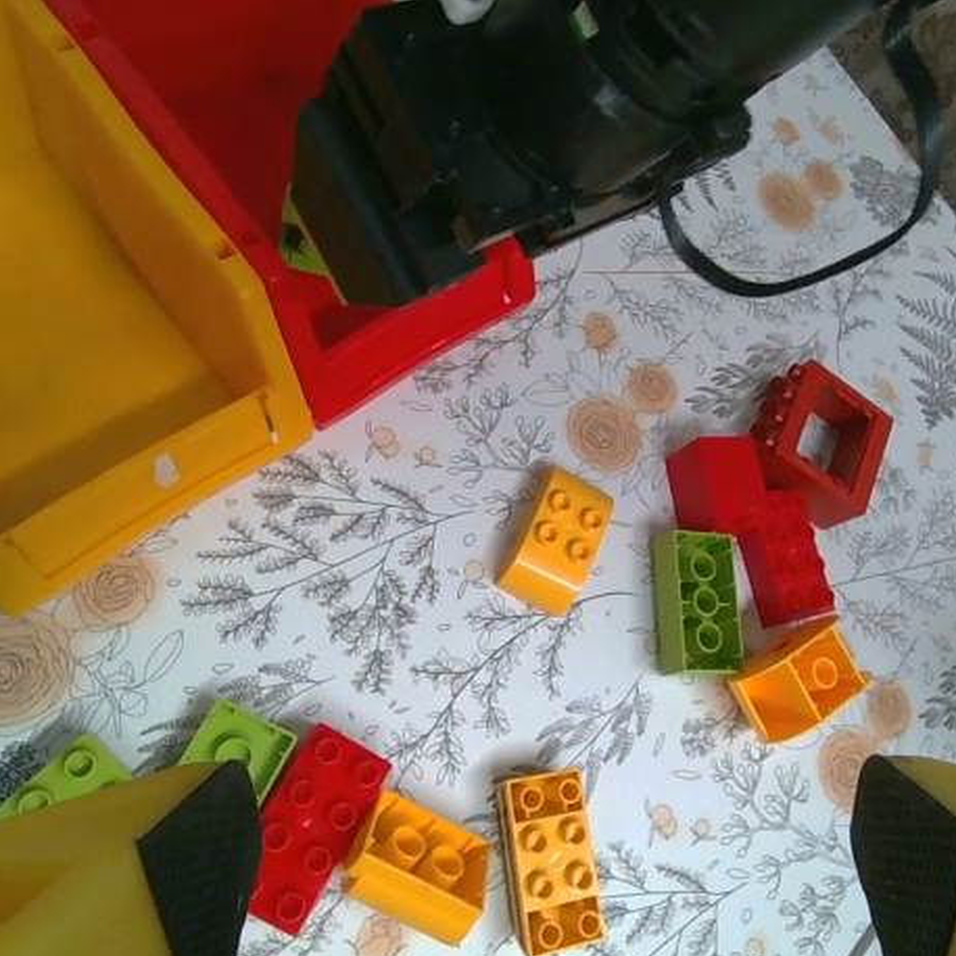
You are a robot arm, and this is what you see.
Quick one: lateral offset from the jaws to the yellow bin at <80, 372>?
1) right: 18.0 centimeters 2) left: 18.0 centimeters
-> 2) left: 18.0 centimeters
I want to know the distance between the gripper fingertips and the red lego at <326, 796>.
1) 9.1 centimeters 2) 21.6 centimeters 3) 14.0 centimeters 4) 33.3 centimeters
-> 2) 21.6 centimeters
Given the gripper's current pointing direction, how far ahead of the fingertips is the yellow bin?
1) 23.1 centimeters 2) 11.6 centimeters
-> 1) 23.1 centimeters
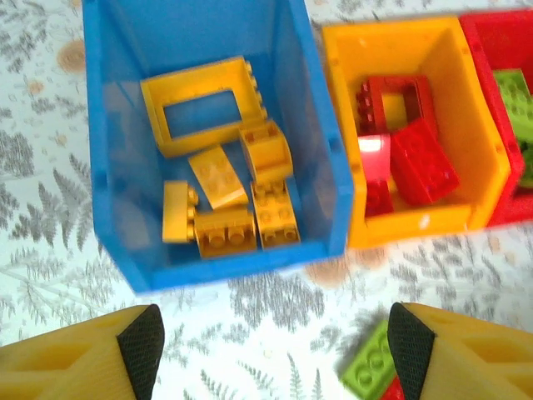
Quick one: lateral offset from the jaws to the yellow bin at <430, 47>?
1) left: 14.2 centimeters 2) right: 14.2 centimeters
-> 2) right: 14.2 centimeters
I want to know the distance between the gripper fingertips and the blue bin at <137, 39>.
1) 13.6 centimeters 2) 28.3 centimeters 3) 58.7 centimeters
-> 2) 28.3 centimeters
Given the gripper's current pointing direction, how far ahead of the fingertips is the yellow bin at <430, 47>?
1) 46.0 centimeters 2) 25.2 centimeters 3) 13.8 centimeters 4) 7.5 centimeters
-> 2) 25.2 centimeters
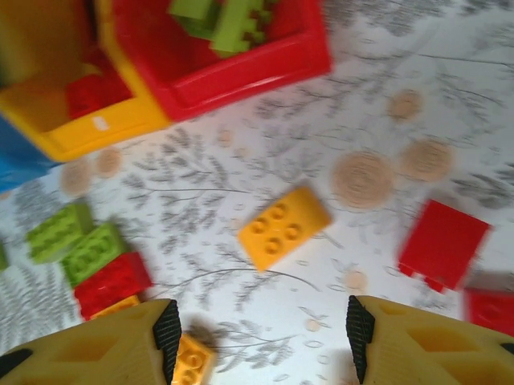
Quick one: lateral offset from the jaws to the green brick at <102, 245>?
1) left: 13.5 centimeters 2) right: 13.5 centimeters
-> 1) left: 13.5 centimeters
Given the gripper's current pointing direction, how far ahead of the fingertips is the green brick at <102, 245>?
1) 7.6 centimeters 2) 15.6 centimeters
-> 2) 15.6 centimeters
